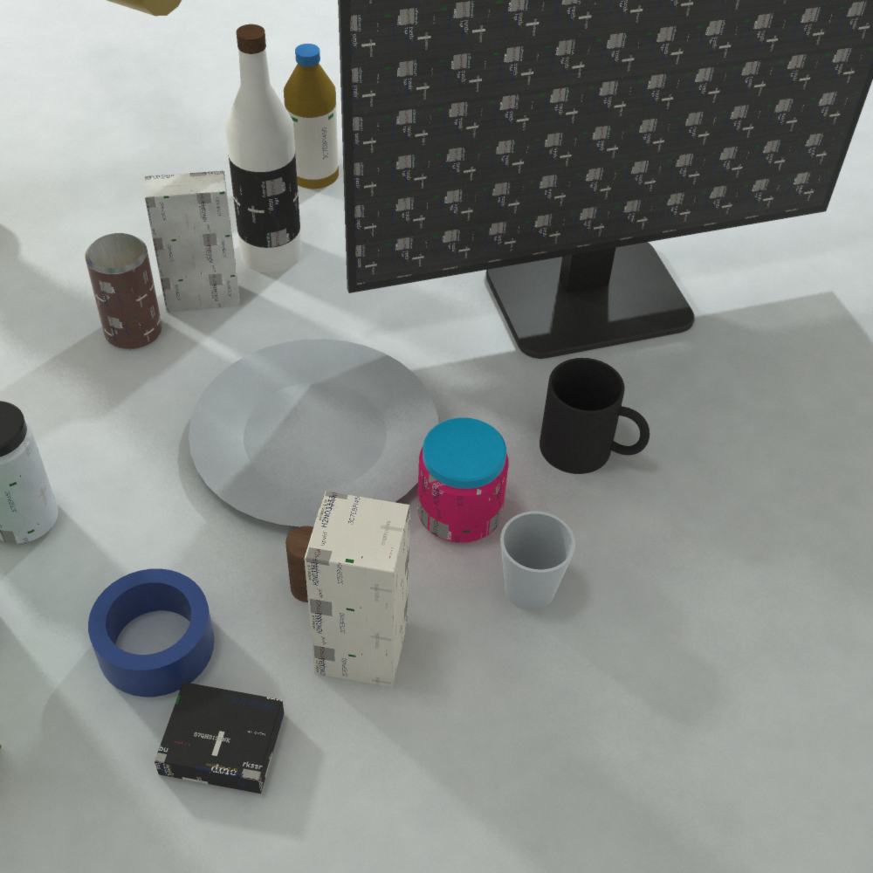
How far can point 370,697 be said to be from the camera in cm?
107.9

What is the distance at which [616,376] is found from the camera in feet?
4.011

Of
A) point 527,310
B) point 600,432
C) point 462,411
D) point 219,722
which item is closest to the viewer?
point 219,722

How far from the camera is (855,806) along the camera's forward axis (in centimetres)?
102.7

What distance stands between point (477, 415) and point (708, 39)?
17.87 inches

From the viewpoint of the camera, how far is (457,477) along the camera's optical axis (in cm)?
112.0

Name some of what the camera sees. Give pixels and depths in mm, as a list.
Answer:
- monitor (586,144): 1253 mm
- box (358,587): 971 mm

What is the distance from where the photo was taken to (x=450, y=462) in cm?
113.1

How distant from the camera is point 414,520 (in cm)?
121.1

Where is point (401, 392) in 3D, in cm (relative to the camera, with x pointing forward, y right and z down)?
(131.1, -3.9, -4.9)

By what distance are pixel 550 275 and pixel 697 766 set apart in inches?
25.10

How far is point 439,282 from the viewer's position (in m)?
1.448

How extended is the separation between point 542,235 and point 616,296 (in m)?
0.148

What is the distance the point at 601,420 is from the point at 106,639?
0.520 m

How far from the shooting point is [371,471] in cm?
124.5

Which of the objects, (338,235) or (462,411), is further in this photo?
(338,235)

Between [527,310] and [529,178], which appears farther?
[527,310]

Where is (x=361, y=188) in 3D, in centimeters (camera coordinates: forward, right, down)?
(121.1, -7.6, -25.3)
